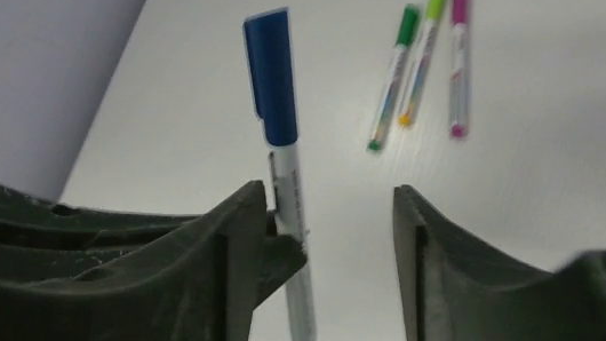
Q1. the blue cap located at (266, 37) broader than 1 inch
A1. no

Q2. What's the z-distance of the pen located at (406, 32) from the camera? Report lengths in inches. Roughly is fine.
A2. 16

